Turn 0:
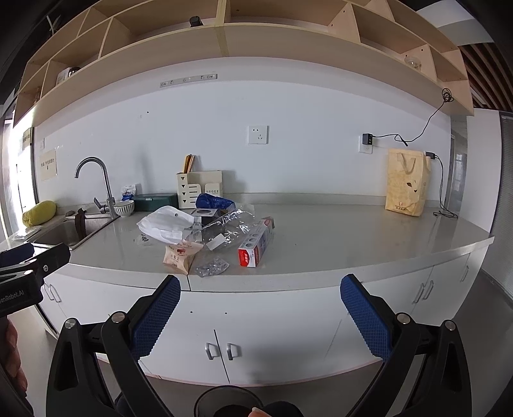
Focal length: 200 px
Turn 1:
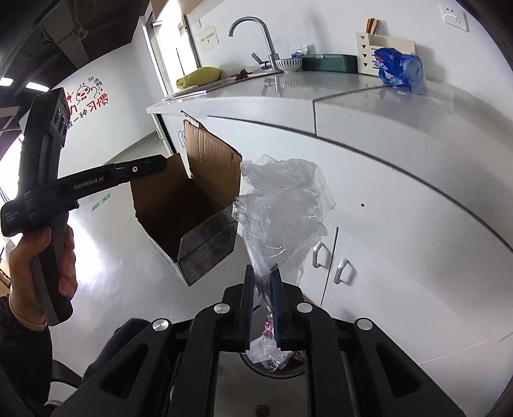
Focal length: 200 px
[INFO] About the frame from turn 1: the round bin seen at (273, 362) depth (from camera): 46.6 cm
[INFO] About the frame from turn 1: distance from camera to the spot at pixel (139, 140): 395.1 cm
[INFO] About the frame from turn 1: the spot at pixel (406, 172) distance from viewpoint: 16.7 cm
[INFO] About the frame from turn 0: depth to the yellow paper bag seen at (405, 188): 80.6 cm
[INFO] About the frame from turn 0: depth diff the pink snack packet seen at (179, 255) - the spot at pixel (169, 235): -8.1 cm
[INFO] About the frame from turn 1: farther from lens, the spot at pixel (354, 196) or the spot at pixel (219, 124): the spot at pixel (219, 124)
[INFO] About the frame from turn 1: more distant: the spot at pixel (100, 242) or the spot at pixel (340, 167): the spot at pixel (100, 242)
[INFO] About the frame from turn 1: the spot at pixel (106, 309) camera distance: 95.4 cm
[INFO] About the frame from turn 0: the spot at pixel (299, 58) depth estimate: 72.4 cm
